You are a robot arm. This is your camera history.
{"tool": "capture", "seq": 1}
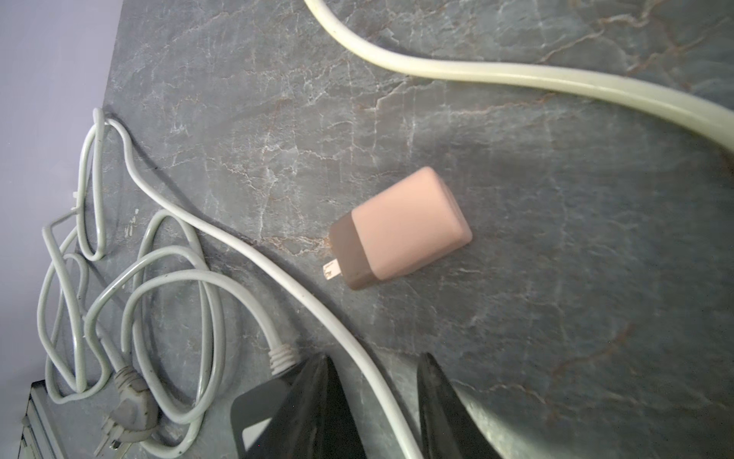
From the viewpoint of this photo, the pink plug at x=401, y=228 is nine centimetres away.
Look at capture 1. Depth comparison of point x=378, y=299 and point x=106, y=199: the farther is point x=106, y=199.
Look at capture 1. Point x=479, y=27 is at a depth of twelve centimetres.
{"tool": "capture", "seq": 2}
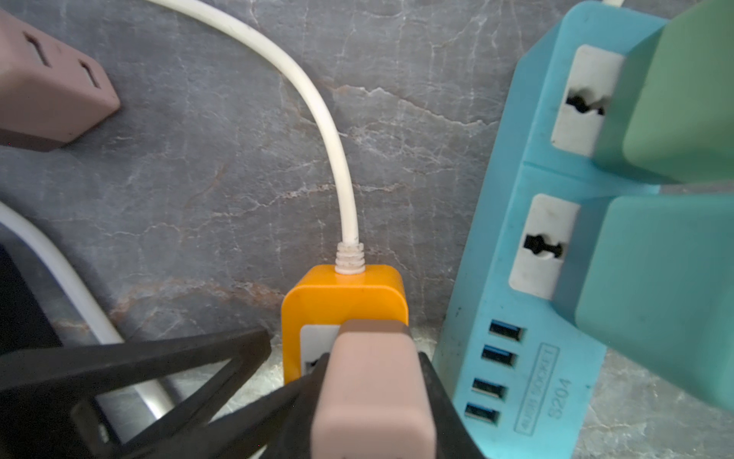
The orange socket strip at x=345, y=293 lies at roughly ten centimetres from the camera.
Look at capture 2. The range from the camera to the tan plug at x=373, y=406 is five centimetres.
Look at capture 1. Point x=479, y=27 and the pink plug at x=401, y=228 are ten centimetres apart.
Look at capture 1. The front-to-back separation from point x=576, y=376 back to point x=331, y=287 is five centimetres.
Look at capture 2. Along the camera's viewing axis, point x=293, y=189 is thirteen centimetres out.
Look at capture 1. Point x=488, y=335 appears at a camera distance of eleven centimetres.
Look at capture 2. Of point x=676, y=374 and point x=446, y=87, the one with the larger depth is point x=446, y=87.
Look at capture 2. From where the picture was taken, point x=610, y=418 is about thirteen centimetres away.
